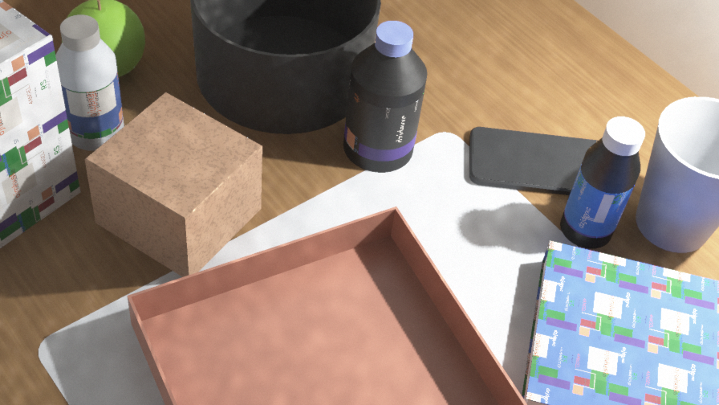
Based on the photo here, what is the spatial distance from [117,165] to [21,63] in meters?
0.106

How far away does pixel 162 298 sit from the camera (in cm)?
77.2

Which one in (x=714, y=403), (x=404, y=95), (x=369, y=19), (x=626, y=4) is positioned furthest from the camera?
(x=626, y=4)

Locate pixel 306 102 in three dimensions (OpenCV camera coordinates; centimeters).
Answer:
(-4.6, -8.8, 90.0)

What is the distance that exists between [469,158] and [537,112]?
3.93 inches

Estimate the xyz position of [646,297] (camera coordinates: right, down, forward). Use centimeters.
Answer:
(22.7, 7.5, 80.5)

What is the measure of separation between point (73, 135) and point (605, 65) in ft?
1.714

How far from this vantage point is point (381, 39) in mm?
818

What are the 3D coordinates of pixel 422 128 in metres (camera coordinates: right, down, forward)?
(0.058, -0.068, 0.947)

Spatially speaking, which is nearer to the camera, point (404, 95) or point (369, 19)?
point (404, 95)

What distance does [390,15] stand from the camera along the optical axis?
1.049 meters

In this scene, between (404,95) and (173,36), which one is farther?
(173,36)

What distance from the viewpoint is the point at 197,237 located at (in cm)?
78.5

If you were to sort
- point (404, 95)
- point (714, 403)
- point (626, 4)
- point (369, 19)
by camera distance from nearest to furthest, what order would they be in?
point (714, 403), point (404, 95), point (369, 19), point (626, 4)

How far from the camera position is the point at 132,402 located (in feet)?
2.425

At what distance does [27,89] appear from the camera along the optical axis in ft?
2.434

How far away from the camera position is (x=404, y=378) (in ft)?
2.520

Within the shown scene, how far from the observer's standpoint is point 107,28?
0.903 metres

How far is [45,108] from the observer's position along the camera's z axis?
76.8cm

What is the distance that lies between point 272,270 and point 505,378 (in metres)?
0.205

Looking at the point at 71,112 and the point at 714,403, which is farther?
the point at 71,112

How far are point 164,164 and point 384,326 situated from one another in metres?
0.212

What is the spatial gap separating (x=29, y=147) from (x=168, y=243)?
0.418 feet
